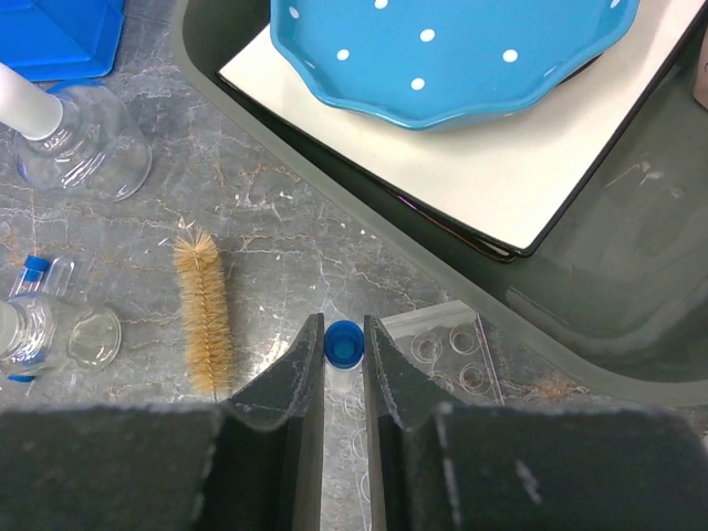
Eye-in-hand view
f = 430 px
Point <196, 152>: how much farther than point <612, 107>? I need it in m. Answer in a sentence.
Relative to the camera, point <196, 152> is deeper than point <612, 107> by 0.083 m.
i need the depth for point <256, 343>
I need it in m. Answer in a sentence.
Looking through the camera, point <256, 343> is about 0.260 m away.
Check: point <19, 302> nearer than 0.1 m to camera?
no
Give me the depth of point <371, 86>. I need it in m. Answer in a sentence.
The distance from the camera to point <371, 86> is 0.230 m.
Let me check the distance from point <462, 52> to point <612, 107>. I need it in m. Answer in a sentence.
Taking depth into account, point <462, 52> and point <612, 107> are 0.081 m apart.
